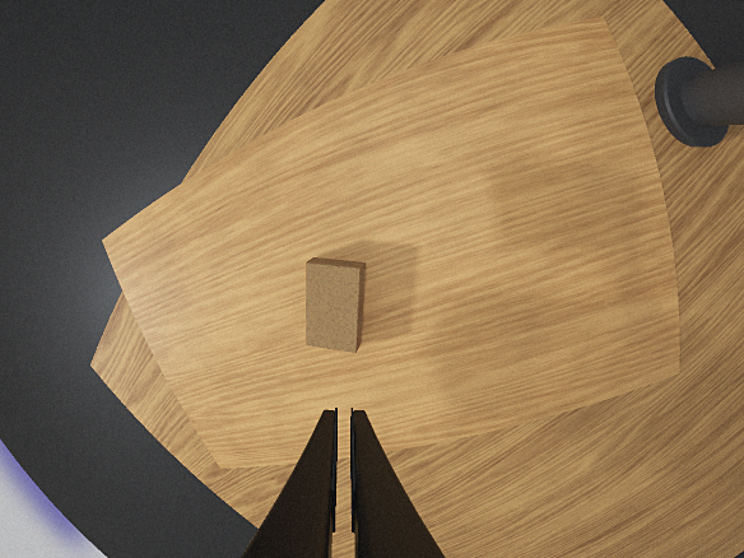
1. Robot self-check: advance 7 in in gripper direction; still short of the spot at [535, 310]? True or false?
True.
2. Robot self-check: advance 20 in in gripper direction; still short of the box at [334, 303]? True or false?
False.
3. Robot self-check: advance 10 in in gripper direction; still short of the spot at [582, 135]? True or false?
False.
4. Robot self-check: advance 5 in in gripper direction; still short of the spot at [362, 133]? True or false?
True.
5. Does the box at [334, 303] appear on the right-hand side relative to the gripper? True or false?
False.
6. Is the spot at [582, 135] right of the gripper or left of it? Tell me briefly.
With respect to the fingers, the spot at [582, 135] is located on the right.
